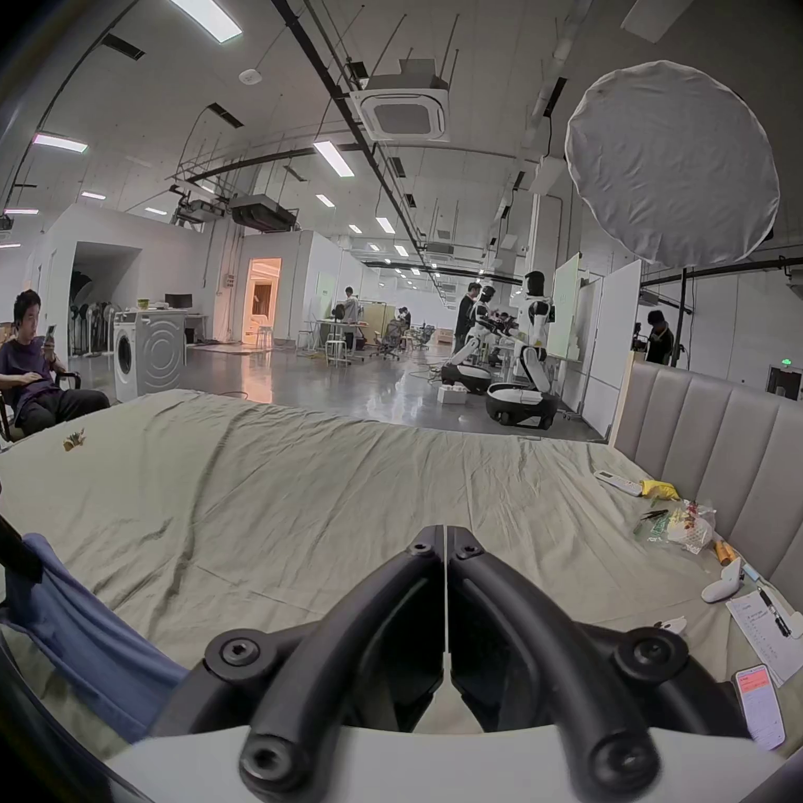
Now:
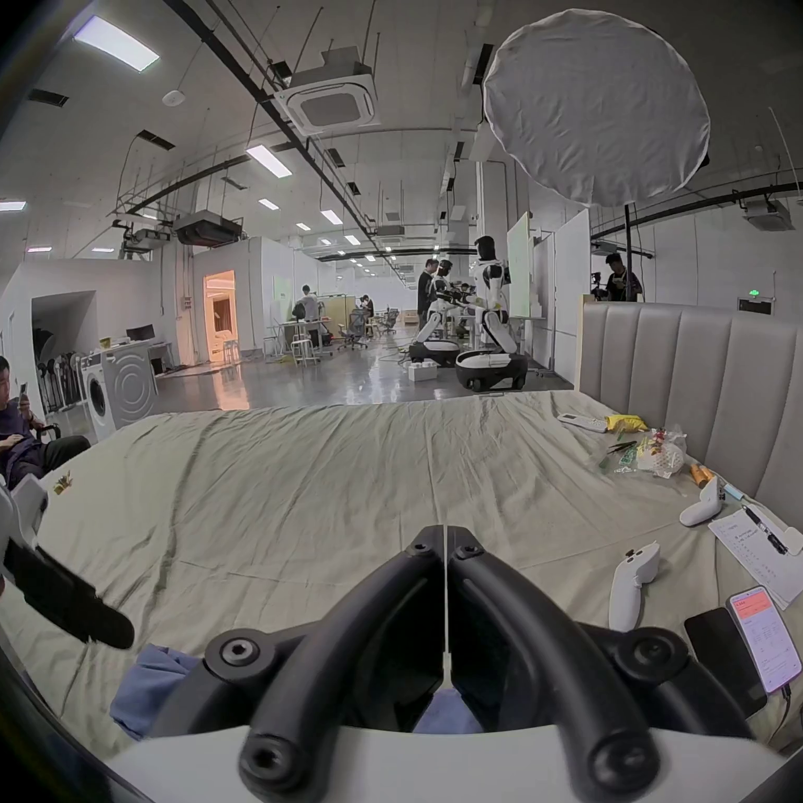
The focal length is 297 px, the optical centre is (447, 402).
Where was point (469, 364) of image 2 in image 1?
[501, 396]
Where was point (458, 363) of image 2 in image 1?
[490, 393]
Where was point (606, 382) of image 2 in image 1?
[644, 445]
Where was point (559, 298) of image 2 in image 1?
[598, 343]
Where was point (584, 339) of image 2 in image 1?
[628, 398]
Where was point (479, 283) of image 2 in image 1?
[522, 316]
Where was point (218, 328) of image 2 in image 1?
[255, 312]
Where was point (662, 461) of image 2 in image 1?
[692, 535]
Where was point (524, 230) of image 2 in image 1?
[573, 270]
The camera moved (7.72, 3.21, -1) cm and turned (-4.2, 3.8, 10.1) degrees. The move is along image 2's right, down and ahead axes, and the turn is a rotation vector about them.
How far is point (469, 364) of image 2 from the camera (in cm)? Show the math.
In image 1: (501, 396)
Lens distortion: small
Without the rotation = (501, 396) rotated by (4.2, -3.8, -10.1) degrees = (477, 367)
Parallax in x = 477 − 469 = 8 px, too small to triangulate
Depth by eye ≈ 300.2 cm
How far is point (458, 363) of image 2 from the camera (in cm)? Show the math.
In image 1: (490, 393)
Lens distortion: small
Without the rotation = (490, 393) rotated by (4.2, -3.8, -10.1) degrees = (466, 366)
Parallax in x = 466 − 458 = 8 px, too small to triangulate
Depth by eye ≈ 308.5 cm
